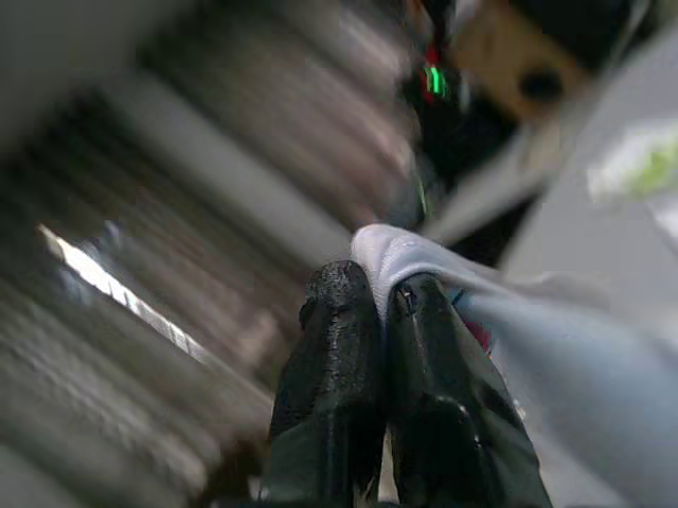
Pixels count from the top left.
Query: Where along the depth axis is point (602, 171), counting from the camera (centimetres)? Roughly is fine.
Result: Close to 63 centimetres.
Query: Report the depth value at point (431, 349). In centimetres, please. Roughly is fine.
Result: It's roughly 6 centimetres from the lens.
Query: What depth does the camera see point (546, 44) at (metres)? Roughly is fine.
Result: 1.00 metres or so.
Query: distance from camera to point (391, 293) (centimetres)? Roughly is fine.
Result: Somewhere near 8 centimetres.
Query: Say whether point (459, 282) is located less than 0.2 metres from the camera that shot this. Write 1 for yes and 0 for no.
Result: 1
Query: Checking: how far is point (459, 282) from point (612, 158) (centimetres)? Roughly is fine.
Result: approx 66 centimetres
